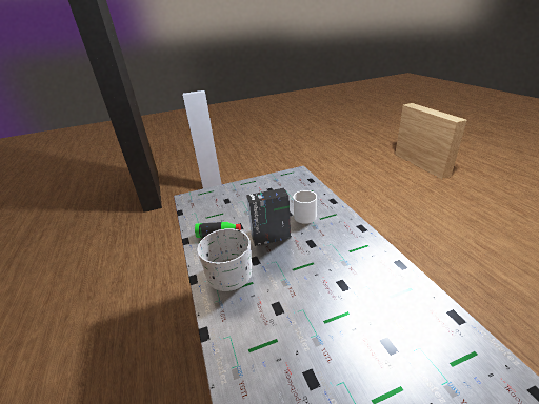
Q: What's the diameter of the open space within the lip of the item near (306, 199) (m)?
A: 0.082
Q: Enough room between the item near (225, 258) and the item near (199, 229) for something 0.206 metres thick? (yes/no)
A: No
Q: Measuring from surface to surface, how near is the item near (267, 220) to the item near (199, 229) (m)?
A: 0.041
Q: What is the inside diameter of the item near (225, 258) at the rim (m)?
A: 0.146
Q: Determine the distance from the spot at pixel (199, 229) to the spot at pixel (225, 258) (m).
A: 0.159
